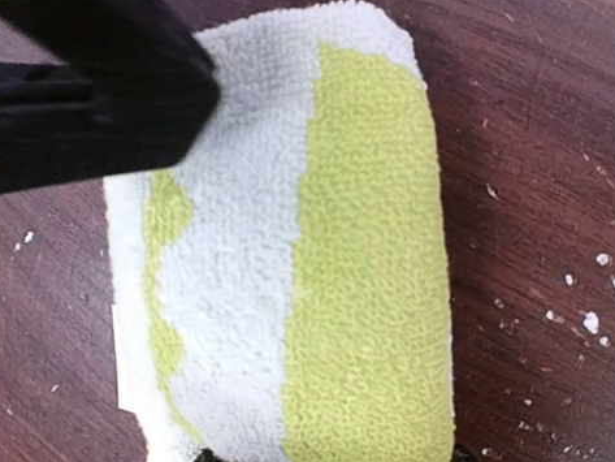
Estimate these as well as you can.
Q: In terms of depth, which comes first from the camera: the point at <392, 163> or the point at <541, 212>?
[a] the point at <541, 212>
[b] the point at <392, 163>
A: [b] the point at <392, 163>
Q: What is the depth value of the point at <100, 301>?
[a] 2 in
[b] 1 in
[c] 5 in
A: [c] 5 in
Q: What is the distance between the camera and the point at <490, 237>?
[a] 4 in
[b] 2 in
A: [a] 4 in
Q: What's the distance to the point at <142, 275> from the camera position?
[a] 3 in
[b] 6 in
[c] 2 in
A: [a] 3 in
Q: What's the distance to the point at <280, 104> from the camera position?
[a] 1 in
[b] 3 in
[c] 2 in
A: [b] 3 in
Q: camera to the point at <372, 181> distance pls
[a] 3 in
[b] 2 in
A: [a] 3 in
